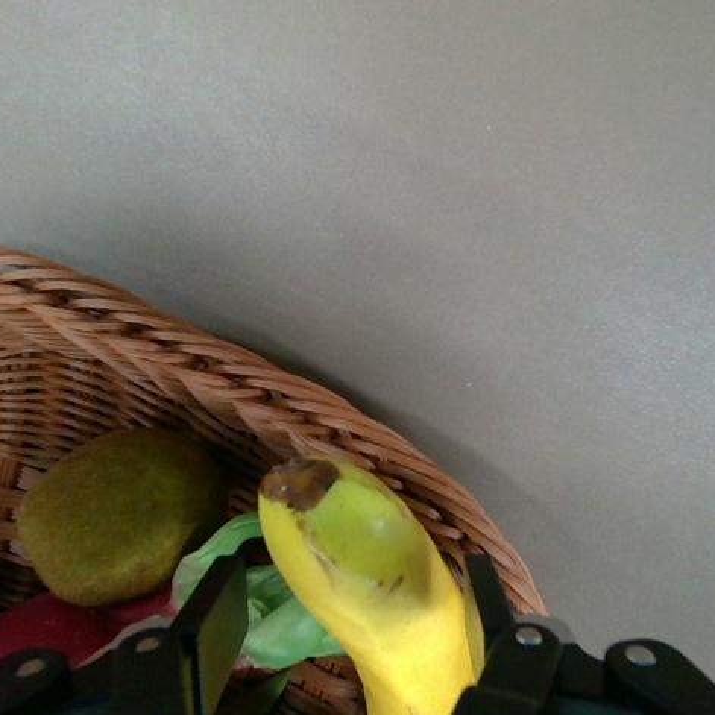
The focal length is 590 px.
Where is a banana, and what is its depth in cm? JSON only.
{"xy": [349, 547], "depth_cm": 13.3}
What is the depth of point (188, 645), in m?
0.118
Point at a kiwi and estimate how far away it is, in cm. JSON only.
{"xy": [134, 500], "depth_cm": 19.8}
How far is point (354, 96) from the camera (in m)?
0.225
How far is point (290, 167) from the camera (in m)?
0.232
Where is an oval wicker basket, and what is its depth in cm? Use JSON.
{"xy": [32, 357], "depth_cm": 23.7}
